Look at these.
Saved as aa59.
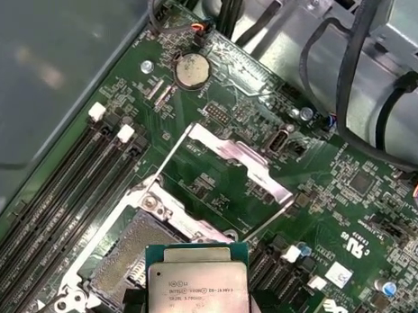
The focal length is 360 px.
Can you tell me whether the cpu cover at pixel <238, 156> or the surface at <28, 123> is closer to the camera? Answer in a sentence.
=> The surface at <28, 123> is nearer the lens.
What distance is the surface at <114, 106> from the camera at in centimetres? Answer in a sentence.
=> Its depth is about 21.3 centimeters.
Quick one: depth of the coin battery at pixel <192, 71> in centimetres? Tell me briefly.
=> Roughly 21.2 centimeters from the viewpoint.
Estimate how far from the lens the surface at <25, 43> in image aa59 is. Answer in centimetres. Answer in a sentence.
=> That's 12.5 centimeters.
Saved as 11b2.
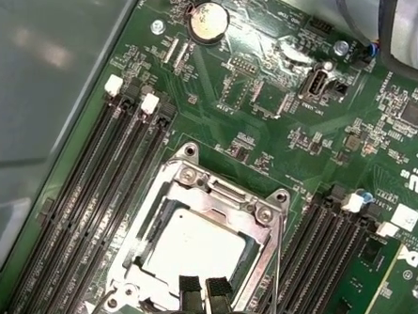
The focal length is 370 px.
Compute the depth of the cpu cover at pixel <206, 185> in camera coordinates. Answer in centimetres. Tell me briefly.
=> 19.9 centimeters from the camera.
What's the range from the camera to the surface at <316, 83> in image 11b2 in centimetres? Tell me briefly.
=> About 19.4 centimeters from the camera.
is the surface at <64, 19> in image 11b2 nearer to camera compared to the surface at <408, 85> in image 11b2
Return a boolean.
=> True
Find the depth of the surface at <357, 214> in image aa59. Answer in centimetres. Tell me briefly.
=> Somewhere near 22.3 centimeters.
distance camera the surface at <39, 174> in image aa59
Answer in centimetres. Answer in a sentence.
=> I'd say 20.7 centimeters.
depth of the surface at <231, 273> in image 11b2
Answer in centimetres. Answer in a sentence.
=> I'd estimate 19.8 centimeters.
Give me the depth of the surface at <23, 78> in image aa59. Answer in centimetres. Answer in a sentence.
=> That's 13.8 centimeters.
